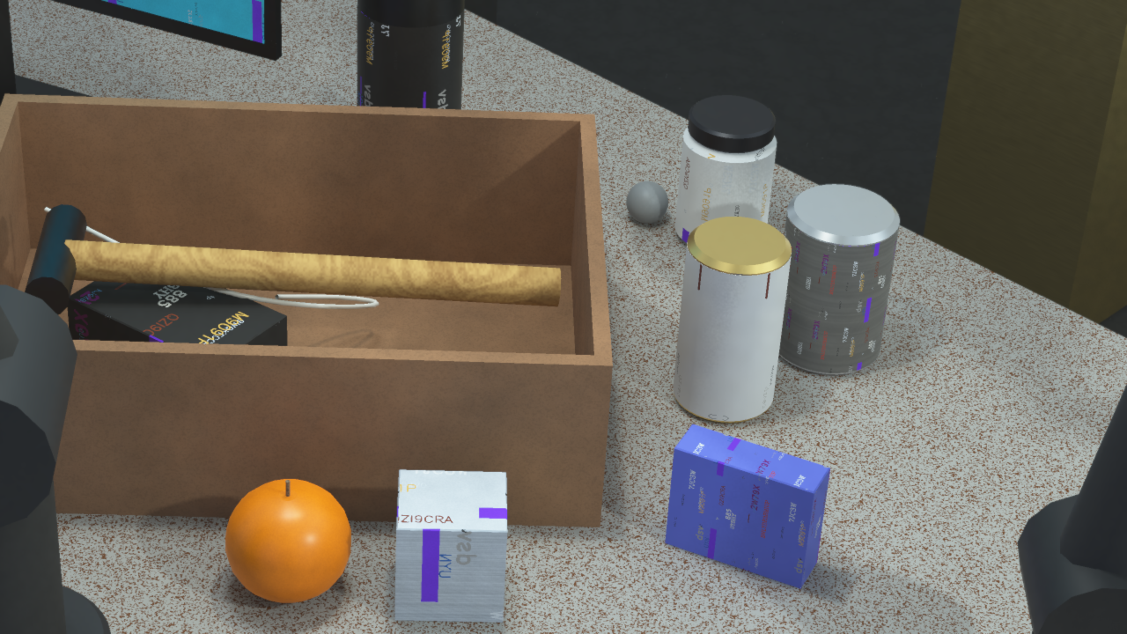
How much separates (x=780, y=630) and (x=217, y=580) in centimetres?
32.9

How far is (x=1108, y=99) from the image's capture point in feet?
8.577

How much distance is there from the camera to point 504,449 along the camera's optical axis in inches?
55.28

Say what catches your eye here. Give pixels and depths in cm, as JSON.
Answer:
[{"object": "ball", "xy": [647, 202], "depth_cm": 171.5}, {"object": "jar", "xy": [725, 162], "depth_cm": 165.4}]

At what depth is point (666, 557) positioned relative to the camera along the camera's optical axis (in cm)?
141.8

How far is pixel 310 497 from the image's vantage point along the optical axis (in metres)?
1.344

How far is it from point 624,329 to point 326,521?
348 mm

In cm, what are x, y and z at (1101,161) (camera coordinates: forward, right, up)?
(266.3, 60.6, 17.5)

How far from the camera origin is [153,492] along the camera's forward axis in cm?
141.6

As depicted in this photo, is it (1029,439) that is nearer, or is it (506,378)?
(506,378)

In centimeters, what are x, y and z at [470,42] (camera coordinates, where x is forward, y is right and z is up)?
(195.9, -7.7, 22.7)

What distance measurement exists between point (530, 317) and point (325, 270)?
0.197 m

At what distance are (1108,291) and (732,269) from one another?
1.471 meters

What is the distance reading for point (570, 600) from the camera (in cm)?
138.1

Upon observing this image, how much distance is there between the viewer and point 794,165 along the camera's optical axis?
3.139 meters

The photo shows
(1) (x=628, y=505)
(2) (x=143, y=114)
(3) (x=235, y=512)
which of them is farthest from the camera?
(2) (x=143, y=114)

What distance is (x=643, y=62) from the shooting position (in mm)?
3358

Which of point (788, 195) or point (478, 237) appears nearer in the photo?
point (478, 237)
